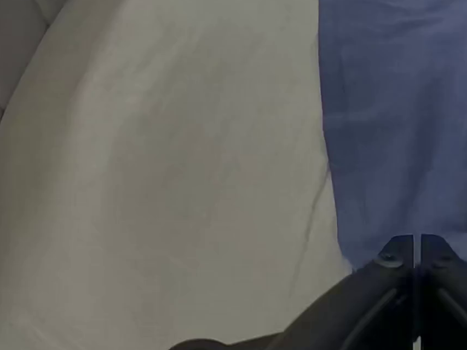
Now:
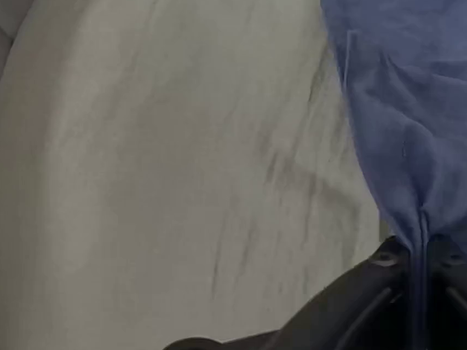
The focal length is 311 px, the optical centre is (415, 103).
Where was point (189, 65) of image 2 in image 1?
[213, 32]
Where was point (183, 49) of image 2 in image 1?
[208, 21]
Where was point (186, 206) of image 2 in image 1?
[196, 130]
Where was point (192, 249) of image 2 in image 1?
[194, 164]
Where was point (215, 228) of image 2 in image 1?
[217, 146]
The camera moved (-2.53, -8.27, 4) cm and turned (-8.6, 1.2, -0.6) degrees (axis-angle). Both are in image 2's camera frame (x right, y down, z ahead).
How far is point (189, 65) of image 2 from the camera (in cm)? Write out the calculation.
In image 1: (213, 32)
Lens distortion: too large to triangulate
Estimated depth: about 21.1 cm
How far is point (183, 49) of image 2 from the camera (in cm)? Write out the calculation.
In image 1: (208, 21)
Lens distortion: too large to triangulate
Estimated depth: about 21.5 cm
